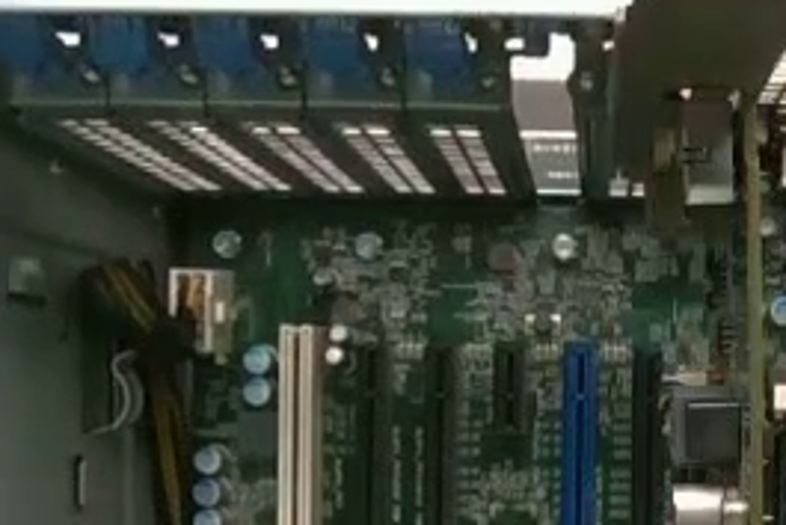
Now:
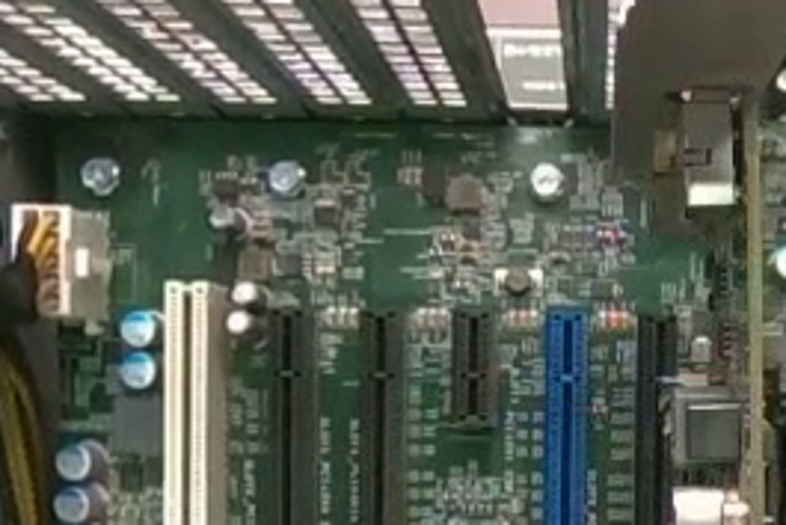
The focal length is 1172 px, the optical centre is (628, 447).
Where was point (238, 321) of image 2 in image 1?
[334, 355]
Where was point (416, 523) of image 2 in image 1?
[465, 507]
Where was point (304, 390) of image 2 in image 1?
[382, 406]
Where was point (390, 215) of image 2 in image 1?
[446, 273]
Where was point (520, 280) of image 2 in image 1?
[544, 322]
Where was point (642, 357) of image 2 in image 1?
[636, 381]
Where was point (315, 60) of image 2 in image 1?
[400, 168]
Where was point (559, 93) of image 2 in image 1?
[574, 181]
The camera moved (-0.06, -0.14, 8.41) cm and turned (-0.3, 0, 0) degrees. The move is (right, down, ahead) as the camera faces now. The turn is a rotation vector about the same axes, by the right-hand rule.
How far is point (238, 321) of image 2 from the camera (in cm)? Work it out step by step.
Same point in image 1: (334, 355)
Lens distortion: small
Without the rotation = (334, 355) rotated by (0.3, 0, 0) degrees = (334, 349)
Parallax in x = 334 − 238 = 96 px
Pixels from centre = 334 − 628 = -294 px
Depth = (focal length × move right − pixels from centre × move ahead) ÷ parallax = (1172 × (-0.06) − (-294) × 8.41) ÷ 96 = (-70.32 − (-2472.54)) ÷ 96 = 2402.22 ÷ 96 = 25.0 cm
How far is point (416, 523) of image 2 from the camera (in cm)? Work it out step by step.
Same point in image 1: (465, 507)
Lens distortion: small
Without the rotation = (465, 507) rotated by (0.3, 0, 0) degrees = (465, 501)
Parallax in x = 465 − 416 = 49 px
Pixels from centre = 465 − 628 = -163 px
Depth = (focal length × move right − pixels from centre × move ahead) ÷ parallax = (1172 × (-0.06) − (-163) × 8.41) ÷ 49 = (-70.32 − (-1370.83)) ÷ 49 = 1300.51 ÷ 49 = 26.5 cm
